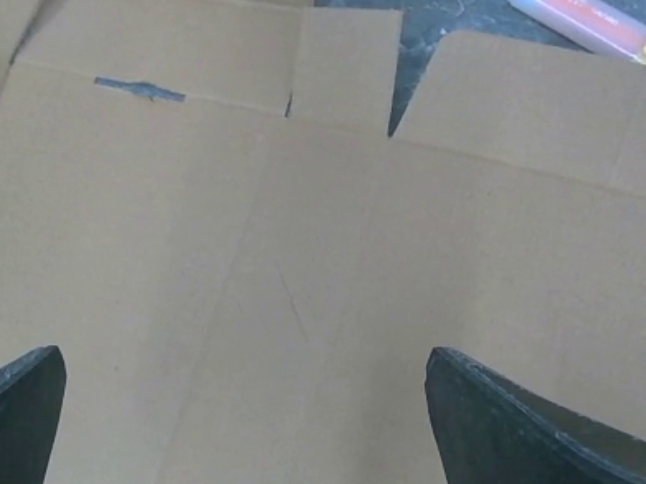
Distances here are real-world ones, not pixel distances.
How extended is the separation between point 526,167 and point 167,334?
197mm

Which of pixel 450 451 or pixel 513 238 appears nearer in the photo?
pixel 450 451

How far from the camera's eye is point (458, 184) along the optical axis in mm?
333

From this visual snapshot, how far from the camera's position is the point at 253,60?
14.49 inches

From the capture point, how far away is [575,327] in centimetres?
30.6

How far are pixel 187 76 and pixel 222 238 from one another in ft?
0.336

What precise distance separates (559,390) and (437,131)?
14.0 centimetres

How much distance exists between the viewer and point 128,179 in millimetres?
352

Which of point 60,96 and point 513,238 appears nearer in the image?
point 513,238

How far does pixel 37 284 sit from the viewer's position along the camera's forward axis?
33.7cm

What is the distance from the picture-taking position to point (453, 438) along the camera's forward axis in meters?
0.133

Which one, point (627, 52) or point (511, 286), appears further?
point (627, 52)

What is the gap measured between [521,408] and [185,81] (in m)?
0.309

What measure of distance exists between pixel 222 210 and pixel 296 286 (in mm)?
59

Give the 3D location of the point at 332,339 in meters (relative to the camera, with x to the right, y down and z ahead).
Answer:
(0.004, 0.047, 0.313)

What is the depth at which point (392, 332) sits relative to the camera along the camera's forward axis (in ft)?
1.023

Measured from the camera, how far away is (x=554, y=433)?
9.5 cm

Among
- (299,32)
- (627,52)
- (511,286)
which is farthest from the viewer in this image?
(299,32)

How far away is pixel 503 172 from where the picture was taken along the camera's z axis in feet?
1.093

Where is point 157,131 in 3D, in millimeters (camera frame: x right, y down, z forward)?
(-93, -62, 360)

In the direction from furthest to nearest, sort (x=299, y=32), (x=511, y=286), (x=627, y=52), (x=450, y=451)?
(x=299, y=32)
(x=627, y=52)
(x=511, y=286)
(x=450, y=451)

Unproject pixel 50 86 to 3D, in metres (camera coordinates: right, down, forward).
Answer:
(-0.164, -0.094, 0.378)

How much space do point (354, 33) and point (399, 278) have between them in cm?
14.2
